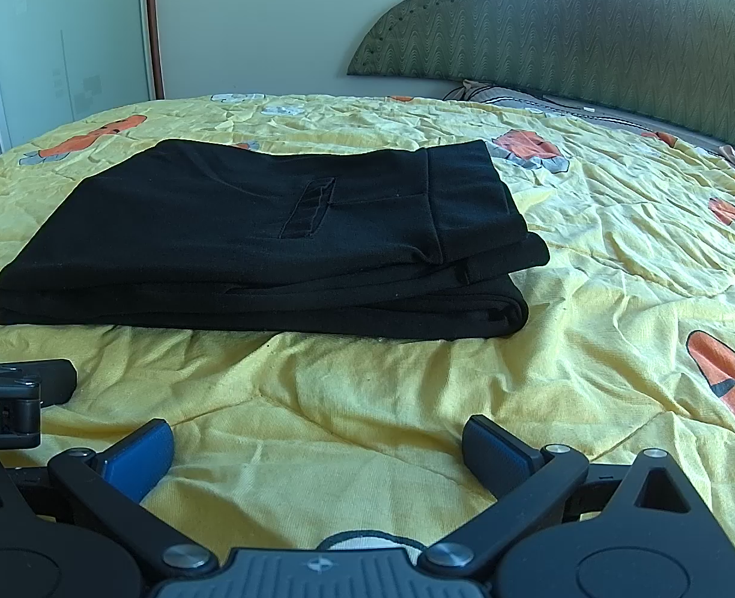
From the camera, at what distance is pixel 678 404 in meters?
0.155

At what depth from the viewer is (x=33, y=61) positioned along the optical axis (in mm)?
824

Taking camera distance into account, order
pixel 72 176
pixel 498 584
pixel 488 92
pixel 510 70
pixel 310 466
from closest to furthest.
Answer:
pixel 498 584, pixel 310 466, pixel 72 176, pixel 488 92, pixel 510 70

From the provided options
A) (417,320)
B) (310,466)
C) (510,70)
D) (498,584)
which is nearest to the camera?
(498,584)

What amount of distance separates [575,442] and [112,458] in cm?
14.7

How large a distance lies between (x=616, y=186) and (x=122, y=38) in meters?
1.552

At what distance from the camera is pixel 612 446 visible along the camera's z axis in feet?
0.464

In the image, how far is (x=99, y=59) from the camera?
1104mm

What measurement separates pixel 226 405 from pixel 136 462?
5.5 cm

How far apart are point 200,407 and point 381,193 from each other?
6.05 inches

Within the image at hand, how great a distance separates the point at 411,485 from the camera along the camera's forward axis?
123mm

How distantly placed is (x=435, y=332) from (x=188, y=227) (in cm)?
13.4

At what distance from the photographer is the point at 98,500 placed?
0.062 m

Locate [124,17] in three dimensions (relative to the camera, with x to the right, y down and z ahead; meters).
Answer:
(-0.809, -1.001, 1.168)

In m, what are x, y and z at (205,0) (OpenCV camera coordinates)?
(-0.549, -1.088, 1.286)

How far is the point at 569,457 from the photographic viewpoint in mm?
87

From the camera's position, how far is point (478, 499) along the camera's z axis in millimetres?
121

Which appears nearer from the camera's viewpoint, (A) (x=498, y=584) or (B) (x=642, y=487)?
(A) (x=498, y=584)

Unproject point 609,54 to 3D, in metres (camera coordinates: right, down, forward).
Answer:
(0.842, -0.827, 1.200)

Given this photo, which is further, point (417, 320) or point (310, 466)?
point (417, 320)

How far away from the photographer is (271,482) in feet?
0.402

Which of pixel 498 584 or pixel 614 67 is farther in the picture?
pixel 614 67

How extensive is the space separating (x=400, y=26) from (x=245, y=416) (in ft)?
4.803
